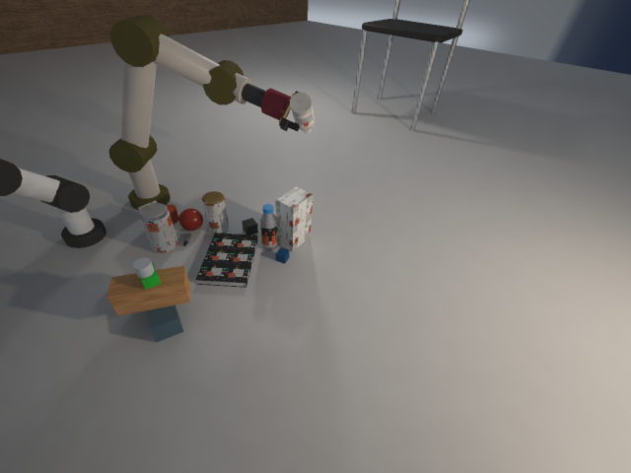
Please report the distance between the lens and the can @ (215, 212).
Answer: Roughly 36.8 inches.
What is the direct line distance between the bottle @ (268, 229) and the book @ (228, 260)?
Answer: Roughly 5.7 inches.
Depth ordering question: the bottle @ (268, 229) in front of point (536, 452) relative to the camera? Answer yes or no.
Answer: No.
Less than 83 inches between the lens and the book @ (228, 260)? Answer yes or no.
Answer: Yes.
